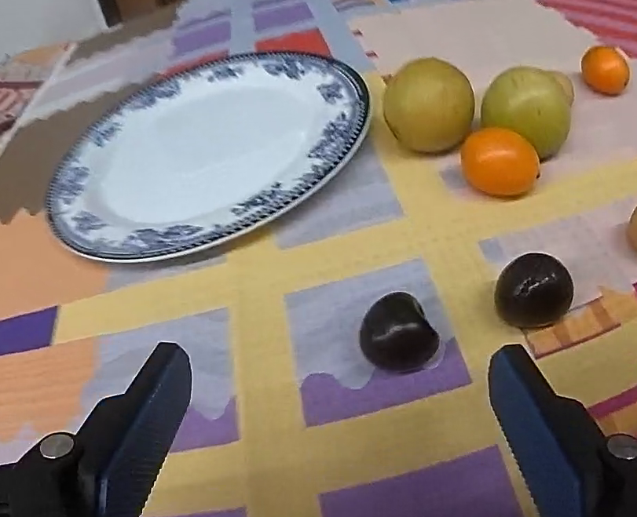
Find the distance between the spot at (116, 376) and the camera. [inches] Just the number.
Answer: 7.6
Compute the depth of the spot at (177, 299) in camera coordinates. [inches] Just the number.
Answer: 8.5
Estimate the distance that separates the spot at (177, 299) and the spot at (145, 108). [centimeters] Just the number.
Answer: 20.1
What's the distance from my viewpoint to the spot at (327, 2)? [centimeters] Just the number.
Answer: 46.1
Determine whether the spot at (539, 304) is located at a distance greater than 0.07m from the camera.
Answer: Yes.
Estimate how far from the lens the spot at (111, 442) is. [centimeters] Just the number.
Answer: 7.7
